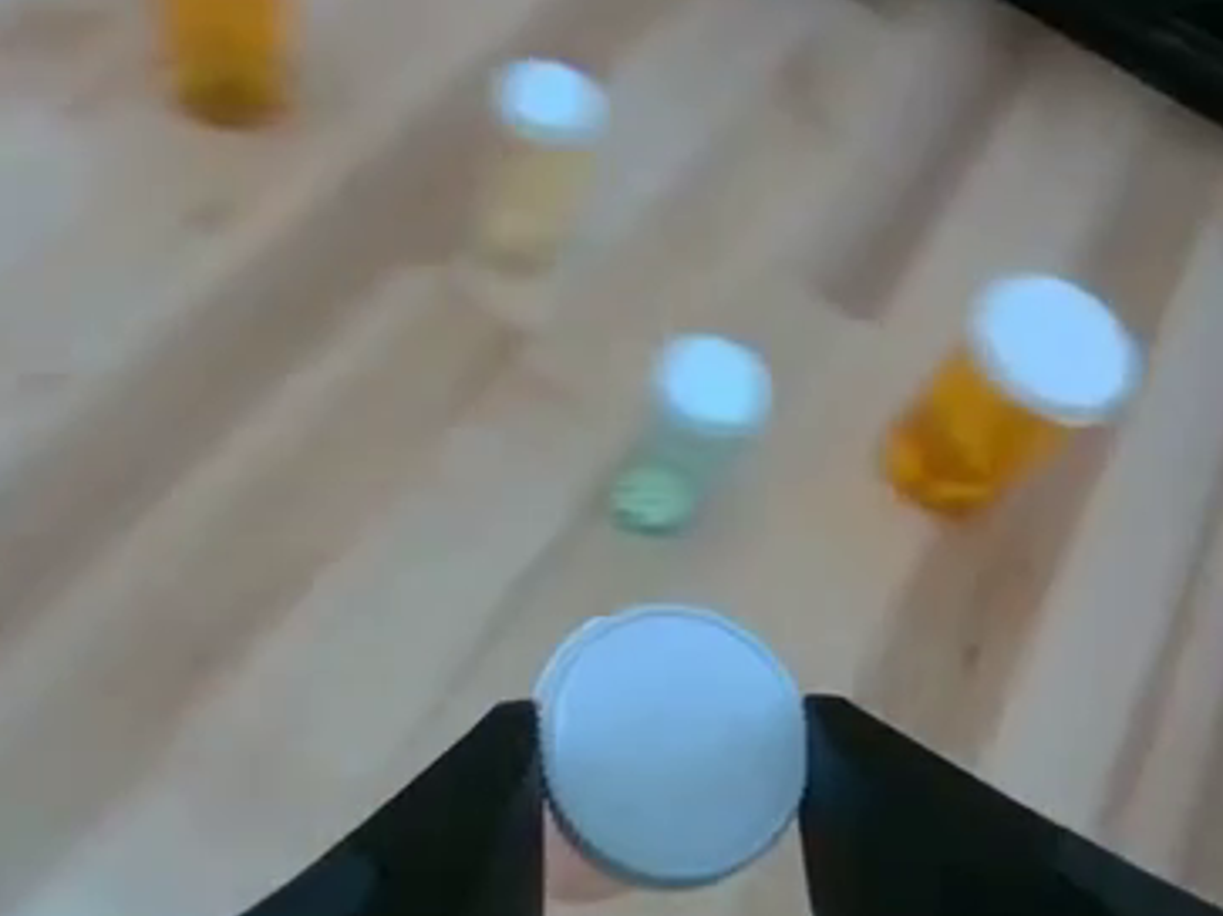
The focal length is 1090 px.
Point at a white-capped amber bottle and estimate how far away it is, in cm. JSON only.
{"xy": [550, 106], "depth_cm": 30.0}
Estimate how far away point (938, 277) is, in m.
0.39
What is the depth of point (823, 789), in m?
0.10
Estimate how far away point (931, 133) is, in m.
0.43
